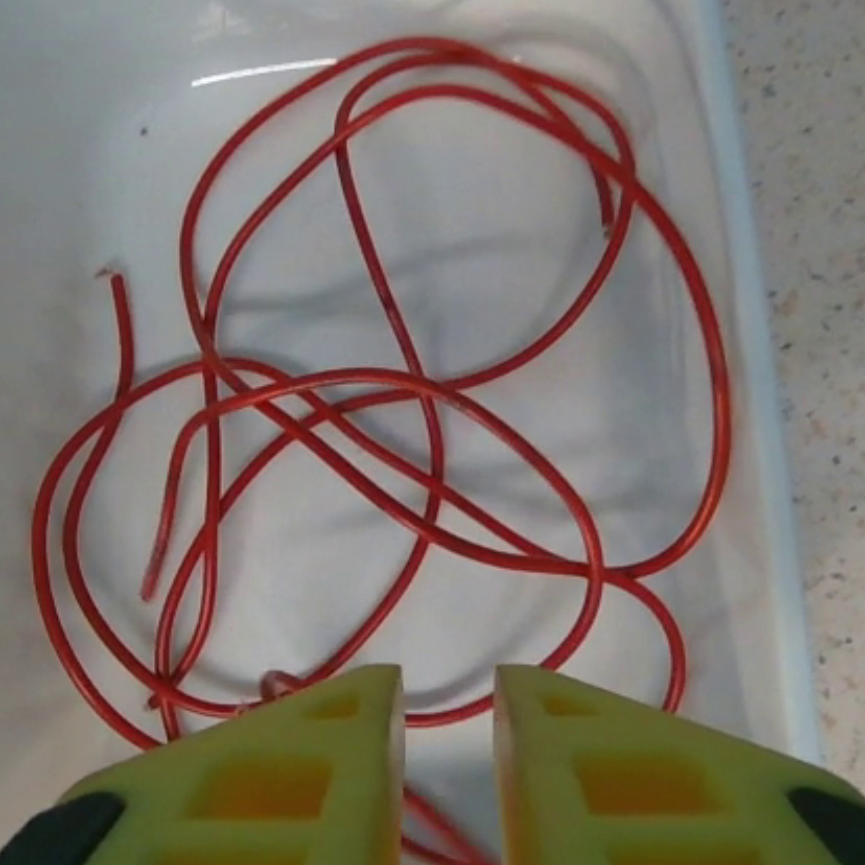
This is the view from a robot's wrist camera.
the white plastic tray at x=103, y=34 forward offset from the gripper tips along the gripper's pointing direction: 14.9 cm
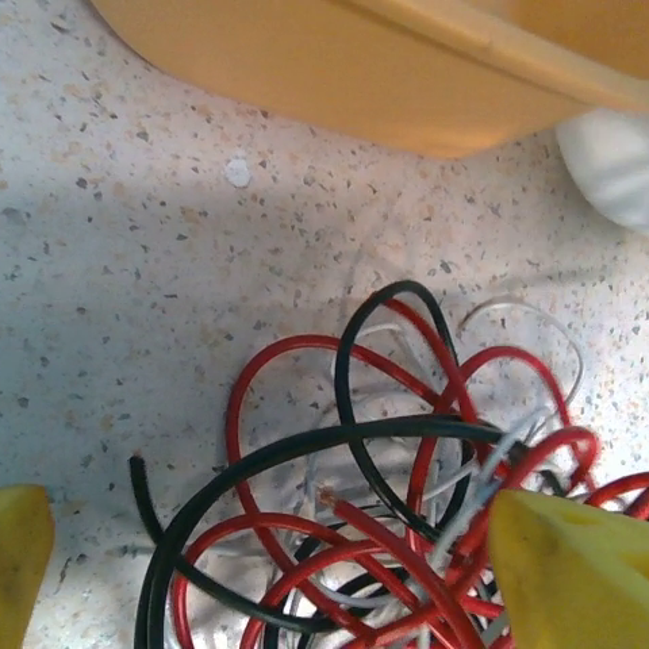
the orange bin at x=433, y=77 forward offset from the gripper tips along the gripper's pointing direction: 4.9 cm
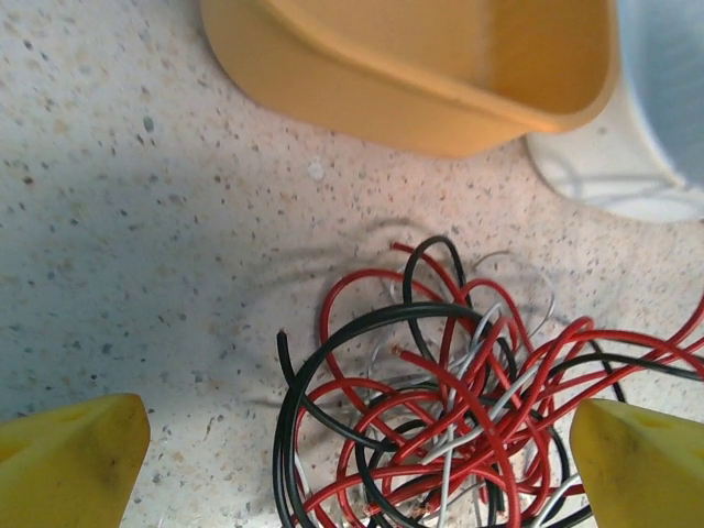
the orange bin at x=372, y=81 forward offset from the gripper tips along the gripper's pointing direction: 6.9 cm
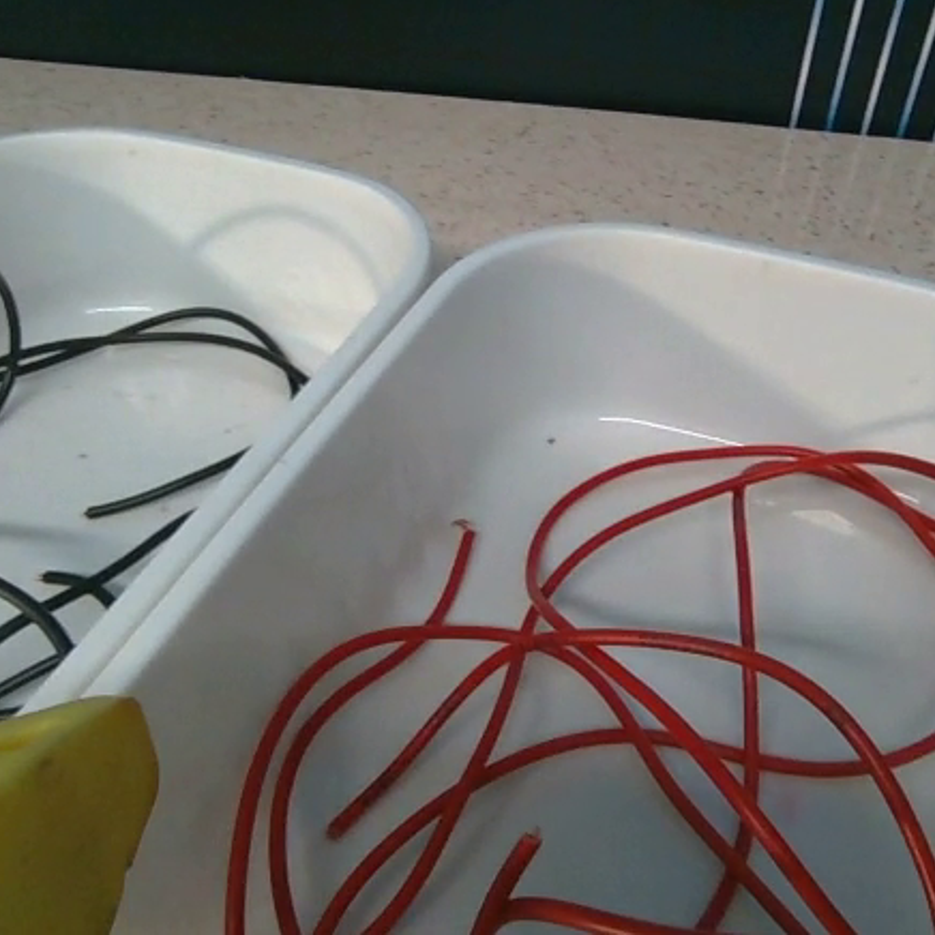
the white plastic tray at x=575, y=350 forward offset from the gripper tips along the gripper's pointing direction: 15.7 cm
